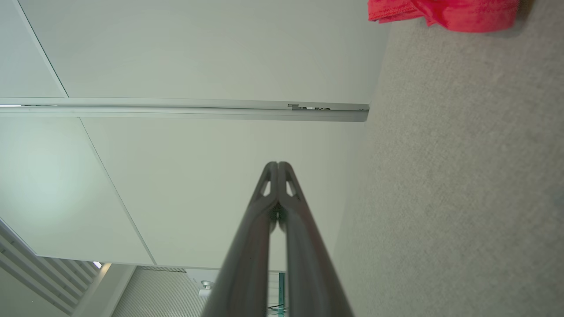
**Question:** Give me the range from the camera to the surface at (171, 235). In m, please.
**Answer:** 1.173m.

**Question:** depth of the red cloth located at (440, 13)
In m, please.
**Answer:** Maybe 0.148m.

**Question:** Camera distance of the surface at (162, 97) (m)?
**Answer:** I'd estimate 0.724m.

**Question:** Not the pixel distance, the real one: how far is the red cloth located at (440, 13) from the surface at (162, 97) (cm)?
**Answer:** ~77.7cm

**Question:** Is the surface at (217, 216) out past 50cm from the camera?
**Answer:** Yes

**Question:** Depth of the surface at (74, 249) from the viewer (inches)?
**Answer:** It's about 49.8in away.

